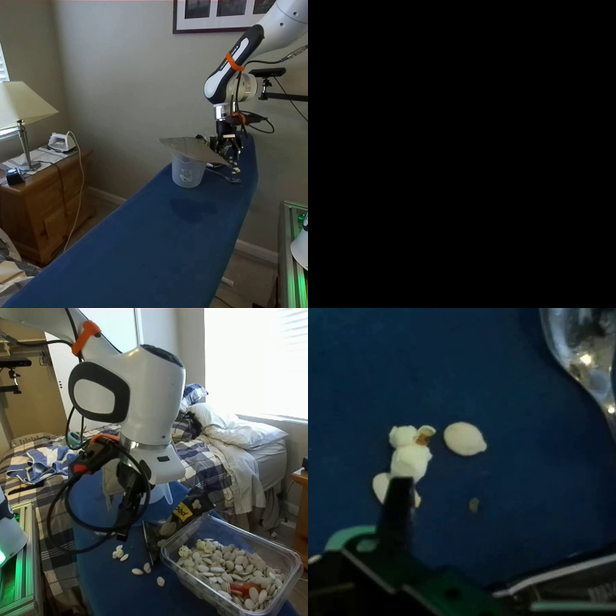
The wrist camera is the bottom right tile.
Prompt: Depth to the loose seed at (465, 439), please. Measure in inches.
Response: Roughly 8.1 inches from the viewpoint.

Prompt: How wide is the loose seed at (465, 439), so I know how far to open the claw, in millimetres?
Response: Somewhere near 15 millimetres.

